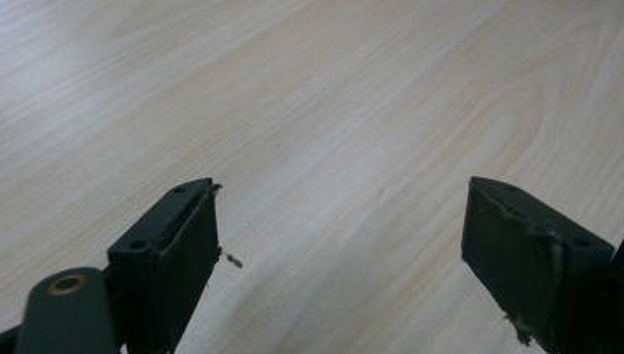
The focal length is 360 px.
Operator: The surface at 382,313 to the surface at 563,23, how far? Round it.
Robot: 20 cm
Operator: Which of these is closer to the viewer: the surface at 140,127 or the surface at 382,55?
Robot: The surface at 140,127
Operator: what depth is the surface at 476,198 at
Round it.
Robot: 8 cm
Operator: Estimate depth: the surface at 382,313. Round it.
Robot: 12 cm
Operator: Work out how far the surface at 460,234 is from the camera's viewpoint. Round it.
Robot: 14 cm
